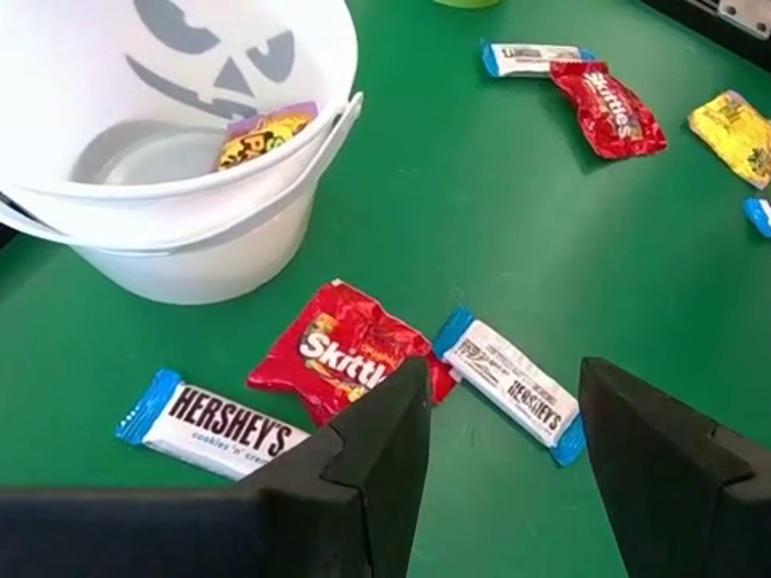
**Question:** To slide the white bucket at (98,95) away from the centre of the photo, which side of it should you push on, right or left?
A) left
B) right
**Answer:** B)

**Question:** Where, left or right, would the white bucket at (98,95) be in a top-bottom flipped copy of the picture?
A) left
B) right
**Answer:** A)

**Question:** Which side edge of the image is the red packet at (624,134) close to, left or right?
A) right
B) left
**Answer:** A)

**Question:** To stack the red packet at (624,134) on top of the yellow candy packet at (744,137), which way across the picture must the red packet at (624,134) be moved, left or right?
A) right
B) left
**Answer:** A)

